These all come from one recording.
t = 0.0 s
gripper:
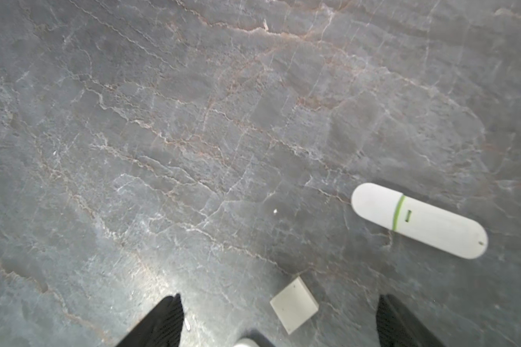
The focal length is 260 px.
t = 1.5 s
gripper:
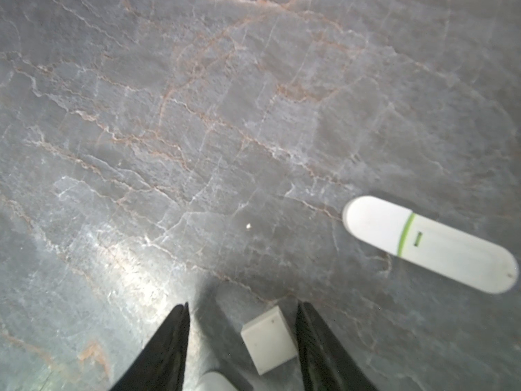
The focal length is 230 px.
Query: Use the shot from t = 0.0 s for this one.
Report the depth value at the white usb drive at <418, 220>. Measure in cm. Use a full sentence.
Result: The white usb drive at <418, 220> appears at a camera distance of 12.1 cm.
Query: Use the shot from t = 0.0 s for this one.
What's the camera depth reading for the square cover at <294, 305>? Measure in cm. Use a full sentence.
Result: The square cover at <294, 305> is at a depth of 12.3 cm.
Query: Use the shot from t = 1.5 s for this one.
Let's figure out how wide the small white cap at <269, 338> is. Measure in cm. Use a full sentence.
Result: The real-world width of the small white cap at <269, 338> is close to 2.0 cm.
